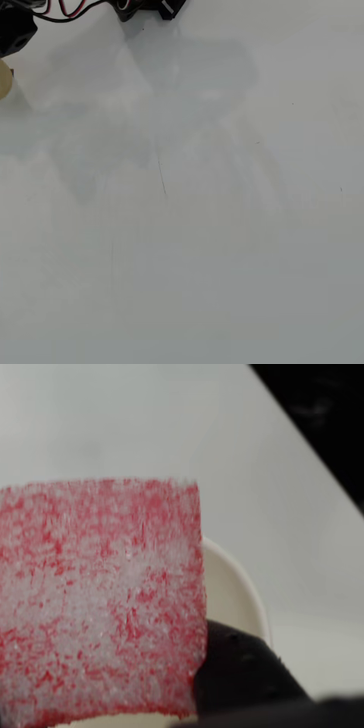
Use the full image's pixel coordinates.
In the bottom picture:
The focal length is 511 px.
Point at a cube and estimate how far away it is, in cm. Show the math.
Location: (96, 605)
Edge pixels: (84, 480), (99, 714)
Apparent size = √((99 − 84)² + (714 − 480)²) = 234 px
Real size ≈ 4.4 cm
Depth = focal length × real size / apparent size = 511 × 4.4 / 234 = 9.6 cm
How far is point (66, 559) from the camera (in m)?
0.093
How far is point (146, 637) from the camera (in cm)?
9.1
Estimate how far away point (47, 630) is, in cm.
9.0
